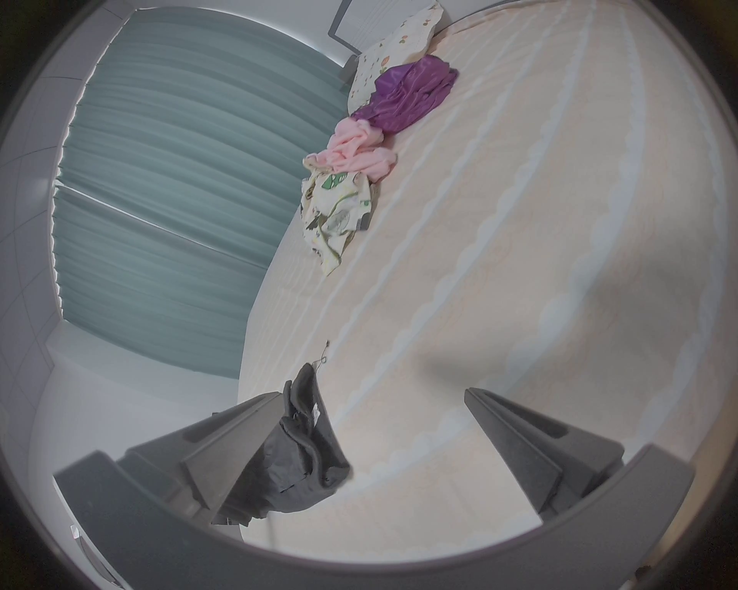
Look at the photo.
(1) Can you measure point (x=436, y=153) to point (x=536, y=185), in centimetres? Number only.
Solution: 14.8
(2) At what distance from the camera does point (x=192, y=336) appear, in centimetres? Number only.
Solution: 164.8
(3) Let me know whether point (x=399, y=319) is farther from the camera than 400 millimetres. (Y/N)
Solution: N
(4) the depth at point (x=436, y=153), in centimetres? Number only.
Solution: 21.1
